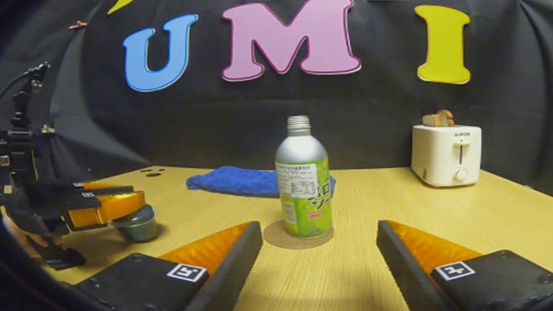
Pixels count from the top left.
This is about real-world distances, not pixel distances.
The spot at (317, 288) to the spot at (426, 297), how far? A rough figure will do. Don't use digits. Seventeen centimetres
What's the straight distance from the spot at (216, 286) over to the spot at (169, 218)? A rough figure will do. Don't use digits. Thirty-seven centimetres
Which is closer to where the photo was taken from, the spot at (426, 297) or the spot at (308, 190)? The spot at (426, 297)
